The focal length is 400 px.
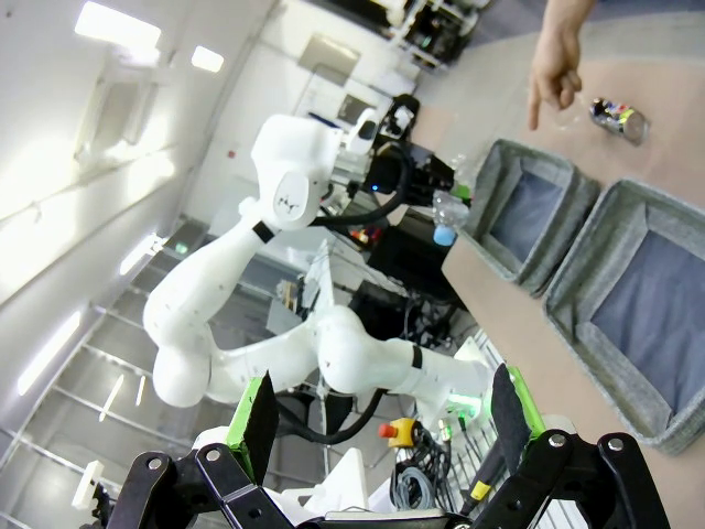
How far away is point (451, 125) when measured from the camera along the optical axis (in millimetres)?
1660

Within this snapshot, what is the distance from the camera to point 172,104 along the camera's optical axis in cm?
331.2

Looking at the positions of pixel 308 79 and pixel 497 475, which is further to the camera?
pixel 308 79

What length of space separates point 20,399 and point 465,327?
320.6 centimetres

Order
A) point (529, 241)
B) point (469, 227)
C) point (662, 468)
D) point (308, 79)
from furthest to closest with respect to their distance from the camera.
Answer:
point (308, 79)
point (469, 227)
point (529, 241)
point (662, 468)

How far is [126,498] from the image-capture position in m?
0.079

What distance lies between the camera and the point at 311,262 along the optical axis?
9.014 feet

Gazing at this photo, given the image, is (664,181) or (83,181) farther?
(83,181)

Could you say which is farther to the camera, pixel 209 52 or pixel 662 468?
pixel 209 52

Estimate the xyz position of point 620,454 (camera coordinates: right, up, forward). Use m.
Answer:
(0.070, -0.049, 0.083)

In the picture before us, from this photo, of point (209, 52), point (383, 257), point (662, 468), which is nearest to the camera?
point (662, 468)

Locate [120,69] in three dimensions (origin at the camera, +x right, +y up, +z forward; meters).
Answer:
(-1.551, 1.323, 2.075)

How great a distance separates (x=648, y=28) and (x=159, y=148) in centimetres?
404.8

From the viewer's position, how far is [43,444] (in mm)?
2122

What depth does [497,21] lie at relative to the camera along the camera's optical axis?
322.2 centimetres

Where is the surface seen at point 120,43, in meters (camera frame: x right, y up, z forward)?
(-1.466, 1.415, 1.893)

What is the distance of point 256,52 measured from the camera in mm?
4895

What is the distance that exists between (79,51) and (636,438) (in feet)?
8.267

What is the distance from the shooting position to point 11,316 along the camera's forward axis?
1.803 meters

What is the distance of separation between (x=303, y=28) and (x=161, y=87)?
110.98 inches

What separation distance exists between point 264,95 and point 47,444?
489.9 cm

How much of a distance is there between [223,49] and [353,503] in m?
4.587

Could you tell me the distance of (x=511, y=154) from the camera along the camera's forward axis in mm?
771
